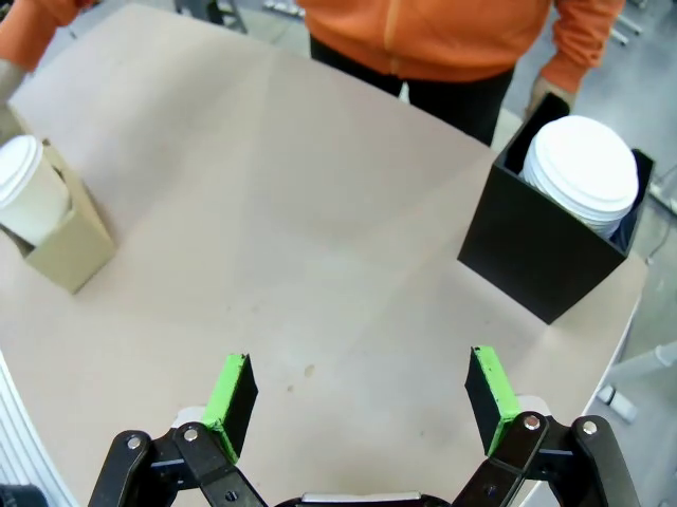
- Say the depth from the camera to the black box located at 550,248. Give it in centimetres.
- About 24.7 centimetres.
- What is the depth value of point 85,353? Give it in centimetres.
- About 34.7 centimetres.
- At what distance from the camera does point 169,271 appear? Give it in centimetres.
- About 38.1 centimetres.
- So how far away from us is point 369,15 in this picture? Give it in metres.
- About 0.424 metres.
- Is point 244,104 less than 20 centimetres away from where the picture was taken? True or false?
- False.
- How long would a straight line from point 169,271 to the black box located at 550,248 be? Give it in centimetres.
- About 35.6 centimetres.
